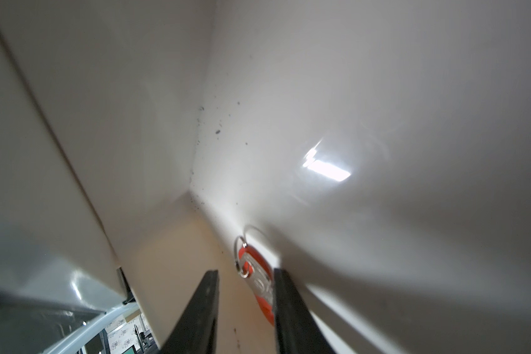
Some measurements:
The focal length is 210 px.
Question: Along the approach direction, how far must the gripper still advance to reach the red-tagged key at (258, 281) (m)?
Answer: The forward offset of the red-tagged key at (258, 281) from the gripper's fingertips along the tool axis is 0.012 metres.

